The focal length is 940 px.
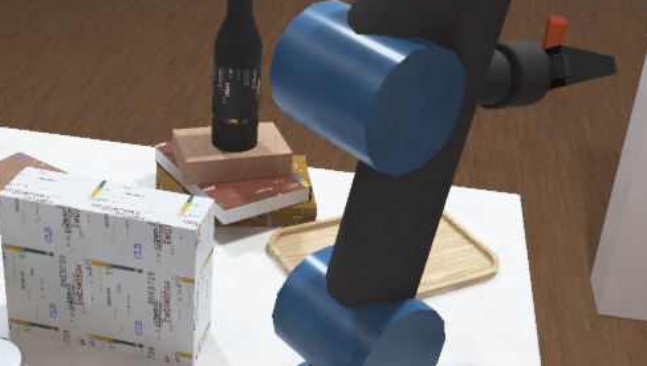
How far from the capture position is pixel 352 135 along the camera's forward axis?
702 mm

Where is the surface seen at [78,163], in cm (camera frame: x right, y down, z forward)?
(-34.4, -2.7, 132.1)

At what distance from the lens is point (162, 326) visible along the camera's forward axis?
3.133ft

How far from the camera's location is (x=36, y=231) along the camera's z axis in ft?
3.050

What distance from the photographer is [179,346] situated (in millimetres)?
963

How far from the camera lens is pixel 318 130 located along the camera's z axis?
749mm

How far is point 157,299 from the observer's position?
94.0 cm

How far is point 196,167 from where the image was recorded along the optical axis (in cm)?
117.8

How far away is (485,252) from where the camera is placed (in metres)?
1.192

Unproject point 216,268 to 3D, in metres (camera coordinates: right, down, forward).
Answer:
(-0.127, 0.102, 1.128)

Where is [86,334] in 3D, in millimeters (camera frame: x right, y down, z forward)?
(-245, 157, 980)

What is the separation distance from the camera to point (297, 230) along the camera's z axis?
3.944 ft
